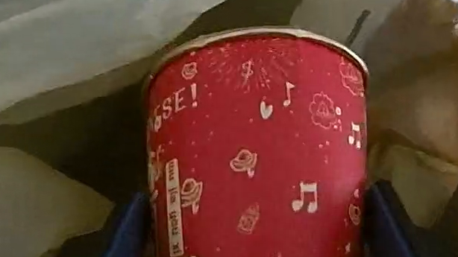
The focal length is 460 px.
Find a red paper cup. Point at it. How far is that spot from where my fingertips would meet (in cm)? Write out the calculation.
Where the fingertips would meet: at (255, 203), depth ≈ 13.1 cm
Red paper cup: at (258, 134), depth ≈ 10.3 cm
Forward = object depth - fingertip depth = 10.3 - 13.1 = -2.8 cm
Right of the fingertips ≈ 0.1 cm
Down from the fingertips ≈ -2.3 cm
Straight-line distance = sqrt(forward^2 + right^2 + down^2) = sqrt((-2.8)^2 + 0.1^2 + (-2.3)^2) = 3.6 cm
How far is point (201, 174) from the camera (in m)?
0.102
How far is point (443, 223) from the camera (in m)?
0.140
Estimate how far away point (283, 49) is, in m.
0.111
